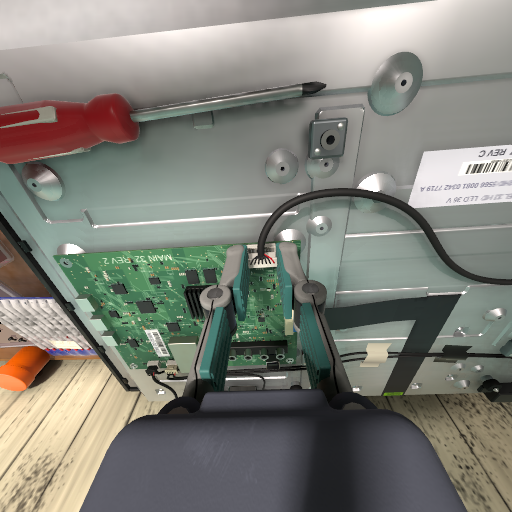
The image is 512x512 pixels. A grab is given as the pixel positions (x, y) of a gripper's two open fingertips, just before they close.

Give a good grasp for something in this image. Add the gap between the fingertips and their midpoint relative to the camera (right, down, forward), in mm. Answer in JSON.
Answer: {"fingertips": [[288, 151], [361, 146]], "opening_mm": 43, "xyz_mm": [41, -64, 129]}

